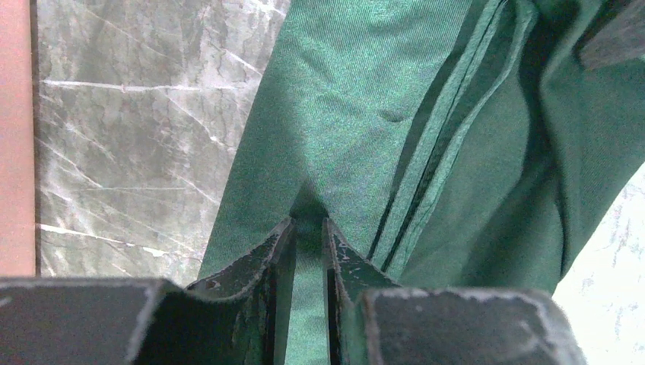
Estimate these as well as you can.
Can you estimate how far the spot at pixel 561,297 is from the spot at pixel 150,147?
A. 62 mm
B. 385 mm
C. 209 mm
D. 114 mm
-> C. 209 mm
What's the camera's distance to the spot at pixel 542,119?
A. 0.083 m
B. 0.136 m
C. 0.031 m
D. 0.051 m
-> B. 0.136 m
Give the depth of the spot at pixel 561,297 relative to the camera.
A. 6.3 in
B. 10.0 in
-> A. 6.3 in
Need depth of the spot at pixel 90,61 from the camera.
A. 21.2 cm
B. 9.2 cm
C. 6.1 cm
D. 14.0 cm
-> D. 14.0 cm
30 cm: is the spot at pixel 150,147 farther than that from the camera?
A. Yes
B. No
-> B. No
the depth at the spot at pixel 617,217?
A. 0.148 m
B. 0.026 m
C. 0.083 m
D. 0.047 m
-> A. 0.148 m
